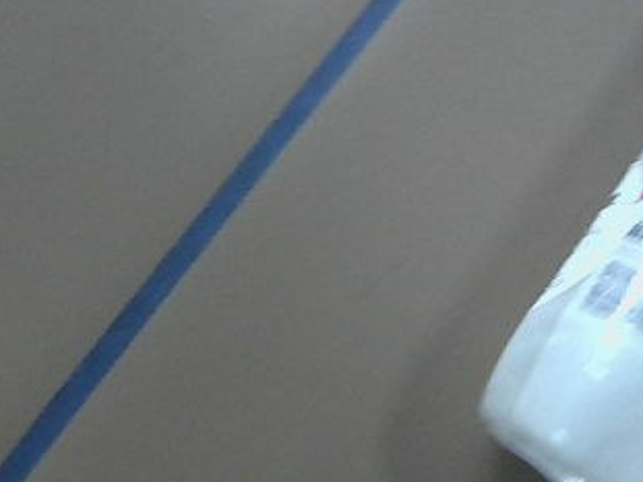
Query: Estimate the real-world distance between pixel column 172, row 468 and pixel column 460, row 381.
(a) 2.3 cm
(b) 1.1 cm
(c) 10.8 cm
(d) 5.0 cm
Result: c
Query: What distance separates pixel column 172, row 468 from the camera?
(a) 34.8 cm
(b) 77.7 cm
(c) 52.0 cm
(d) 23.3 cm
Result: a
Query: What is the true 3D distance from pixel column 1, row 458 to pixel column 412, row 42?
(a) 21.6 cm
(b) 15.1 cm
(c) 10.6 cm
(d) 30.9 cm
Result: a
